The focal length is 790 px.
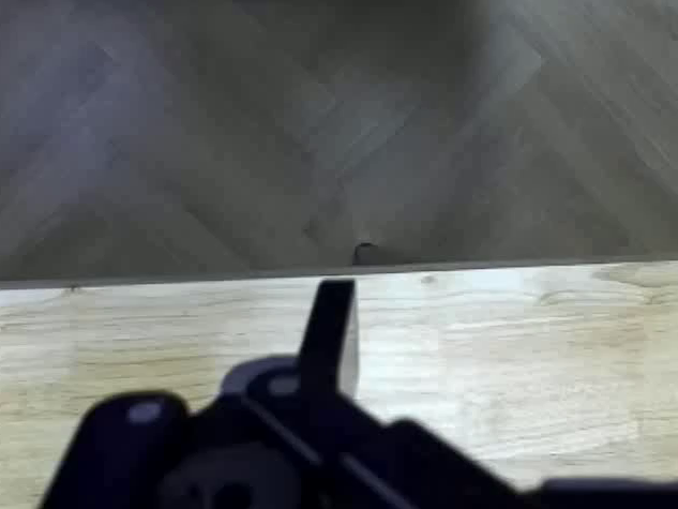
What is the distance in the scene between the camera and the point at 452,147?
1.22m

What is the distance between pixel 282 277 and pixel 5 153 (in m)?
0.82

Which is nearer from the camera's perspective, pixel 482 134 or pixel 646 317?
pixel 646 317

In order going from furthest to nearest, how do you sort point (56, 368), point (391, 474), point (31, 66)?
point (31, 66), point (56, 368), point (391, 474)

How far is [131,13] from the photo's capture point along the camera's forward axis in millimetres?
1182

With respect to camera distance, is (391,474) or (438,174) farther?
(438,174)

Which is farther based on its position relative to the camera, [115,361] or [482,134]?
[482,134]

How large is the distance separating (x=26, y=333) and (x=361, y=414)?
1.545 feet

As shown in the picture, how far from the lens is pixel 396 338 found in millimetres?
542

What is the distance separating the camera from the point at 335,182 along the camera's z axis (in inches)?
48.29

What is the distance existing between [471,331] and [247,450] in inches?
17.43

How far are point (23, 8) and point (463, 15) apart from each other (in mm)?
647

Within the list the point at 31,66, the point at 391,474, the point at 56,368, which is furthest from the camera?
the point at 31,66

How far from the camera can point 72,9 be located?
1179 mm

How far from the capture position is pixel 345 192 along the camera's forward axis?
1230 millimetres

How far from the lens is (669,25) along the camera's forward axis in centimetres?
121.1

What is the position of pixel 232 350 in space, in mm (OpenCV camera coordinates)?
(-69, 64, 539)

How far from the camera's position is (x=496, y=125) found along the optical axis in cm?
122.0

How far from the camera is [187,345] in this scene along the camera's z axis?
1.764 feet

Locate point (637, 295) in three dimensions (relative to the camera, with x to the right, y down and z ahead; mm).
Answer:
(213, 29, 543)

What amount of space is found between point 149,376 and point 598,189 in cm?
90.4

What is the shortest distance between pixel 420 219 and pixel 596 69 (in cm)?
37.2

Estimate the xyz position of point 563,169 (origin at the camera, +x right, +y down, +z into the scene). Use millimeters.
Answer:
(363, -136, 1232)
